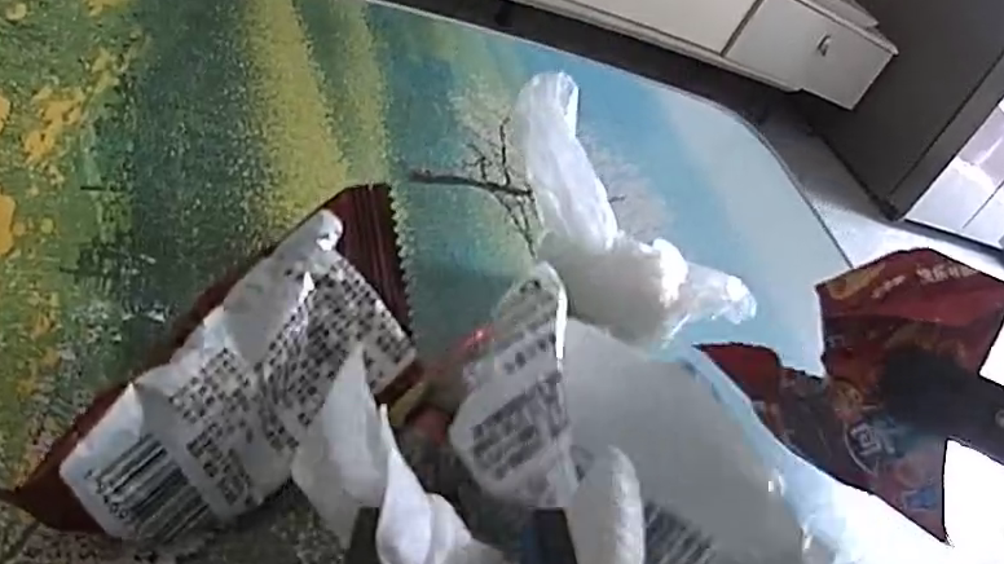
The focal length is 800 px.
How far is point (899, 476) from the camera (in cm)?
19.1
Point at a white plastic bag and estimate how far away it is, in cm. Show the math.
Position in the image: (635, 289)
Edges: (511, 122), (682, 325)
Size in the image = √((682 − 511)² + (325 − 122)²) = 265 px
Actual size ≈ 8.1 cm
Depth = focal length × actual size / size in the image = 800 × 8.1 / 265 = 24.5 cm
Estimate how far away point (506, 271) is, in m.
0.254
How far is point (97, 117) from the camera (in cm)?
22.2
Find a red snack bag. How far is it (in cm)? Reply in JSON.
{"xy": [908, 300], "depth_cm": 18.9}
